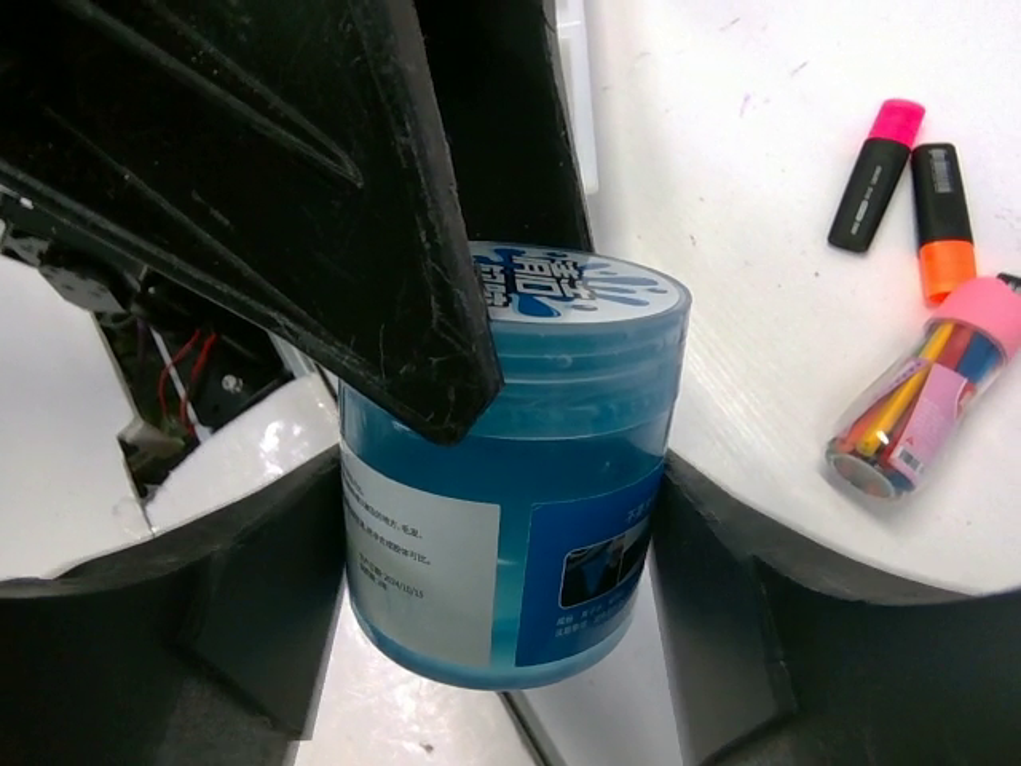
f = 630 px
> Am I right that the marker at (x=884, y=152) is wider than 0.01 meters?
yep
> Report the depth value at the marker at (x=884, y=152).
Estimated at 0.38 meters.
